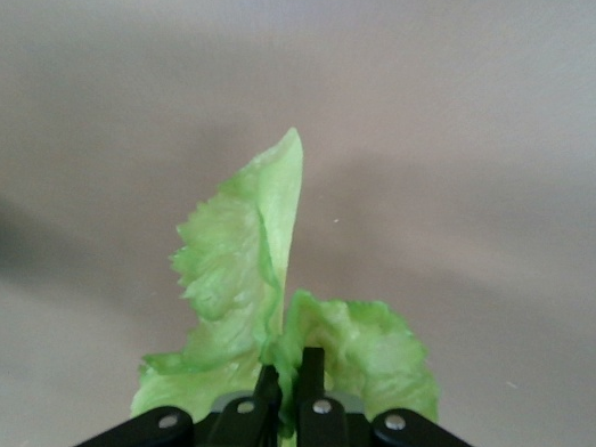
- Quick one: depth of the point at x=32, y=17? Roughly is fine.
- 21 cm
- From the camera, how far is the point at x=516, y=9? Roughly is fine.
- 17 cm
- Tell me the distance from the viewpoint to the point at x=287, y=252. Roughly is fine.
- 16 cm
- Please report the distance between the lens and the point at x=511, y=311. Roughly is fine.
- 22 cm
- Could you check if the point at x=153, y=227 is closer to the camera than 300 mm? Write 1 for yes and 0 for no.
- 1
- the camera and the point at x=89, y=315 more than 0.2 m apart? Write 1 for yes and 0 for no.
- 1
